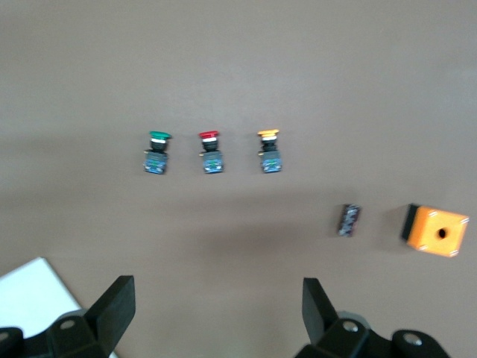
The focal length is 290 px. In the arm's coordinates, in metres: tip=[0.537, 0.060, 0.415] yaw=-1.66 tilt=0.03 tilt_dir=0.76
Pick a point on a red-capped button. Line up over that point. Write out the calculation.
Red-capped button: pixel (212, 133)
Spot straight below the gripper: (237, 189)
Gap right in the picture: about -0.043 m
Gap up in the picture: about 0.109 m
Picture right, in the arm's axes = (cos(yaw), sin(yaw)) = (cos(-1.66), sin(-1.66)) = (-0.089, -0.996)
Picture up, in the arm's axes = (-sin(yaw), cos(yaw)) = (0.996, -0.089)
Move = gap right * picture right + gap up * picture up = -0.043 * (-0.089, -0.996) + 0.109 * (0.996, -0.089) = (0.112, 0.033) m
Target = tip + move = (0.537, 0.060) + (0.112, 0.033) = (0.649, 0.093) m
Length of the move = sqrt(0.112^2 + 0.033^2) = 0.117 m
Lined up before moving (within 0.02 m)? 0.117 >= 0.02, so no
